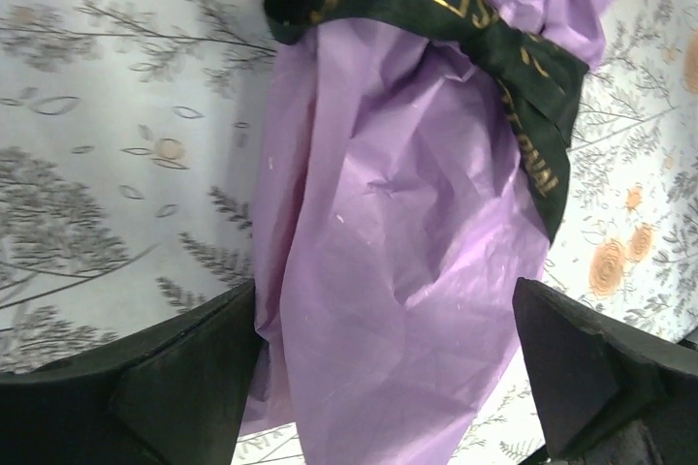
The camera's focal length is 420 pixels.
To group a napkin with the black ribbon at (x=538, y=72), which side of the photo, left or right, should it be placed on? right
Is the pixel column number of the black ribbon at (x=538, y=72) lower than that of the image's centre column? no
